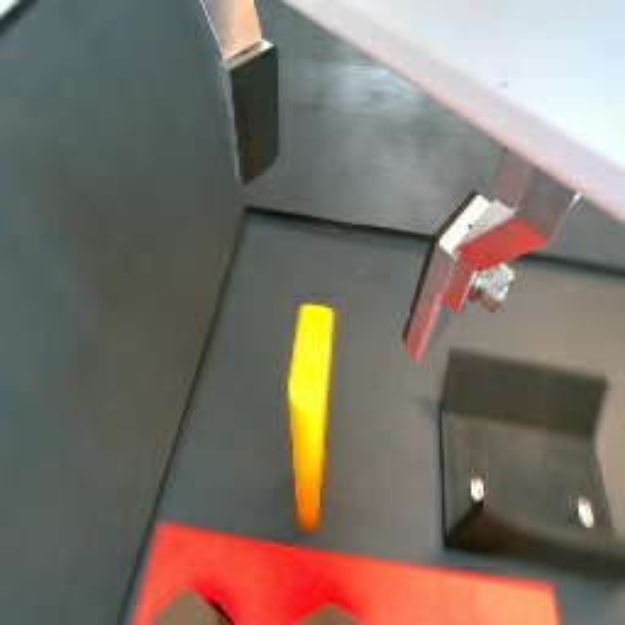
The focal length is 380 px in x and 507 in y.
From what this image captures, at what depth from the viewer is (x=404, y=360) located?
33.9cm

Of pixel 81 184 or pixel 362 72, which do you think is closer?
pixel 81 184

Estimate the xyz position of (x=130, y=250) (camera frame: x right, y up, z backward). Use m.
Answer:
(-0.137, 0.038, -0.300)

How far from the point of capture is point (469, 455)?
11.52 inches

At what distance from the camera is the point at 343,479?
11.48 inches

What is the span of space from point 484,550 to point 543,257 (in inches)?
9.52

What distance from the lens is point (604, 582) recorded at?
0.837ft

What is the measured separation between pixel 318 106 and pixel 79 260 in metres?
0.250

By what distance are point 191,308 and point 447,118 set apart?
283 millimetres

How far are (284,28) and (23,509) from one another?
37.6cm

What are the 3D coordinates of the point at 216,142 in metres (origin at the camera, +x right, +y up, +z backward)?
(-0.092, 0.134, -0.395)

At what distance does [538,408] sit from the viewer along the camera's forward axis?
29.8 centimetres

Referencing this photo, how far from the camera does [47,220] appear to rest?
258 millimetres

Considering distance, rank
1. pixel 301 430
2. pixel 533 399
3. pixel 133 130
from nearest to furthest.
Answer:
1. pixel 301 430
2. pixel 533 399
3. pixel 133 130

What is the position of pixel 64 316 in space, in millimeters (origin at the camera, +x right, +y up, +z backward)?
(-161, -1, -254)

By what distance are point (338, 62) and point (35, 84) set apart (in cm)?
26.2

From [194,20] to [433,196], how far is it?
28.6cm

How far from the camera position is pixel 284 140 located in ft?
1.308

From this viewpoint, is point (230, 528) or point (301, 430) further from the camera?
point (230, 528)

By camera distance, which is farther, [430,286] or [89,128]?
[89,128]

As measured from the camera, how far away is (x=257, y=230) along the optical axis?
408mm

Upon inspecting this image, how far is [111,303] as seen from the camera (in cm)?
28.0

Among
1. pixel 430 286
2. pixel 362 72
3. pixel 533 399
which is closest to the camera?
pixel 430 286
